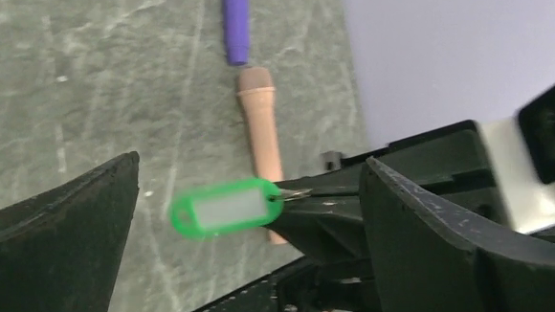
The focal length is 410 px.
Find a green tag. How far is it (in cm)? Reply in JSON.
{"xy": [233, 207], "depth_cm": 17.7}
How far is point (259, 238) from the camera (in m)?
0.544
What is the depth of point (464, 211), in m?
0.094
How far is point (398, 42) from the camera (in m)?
0.815
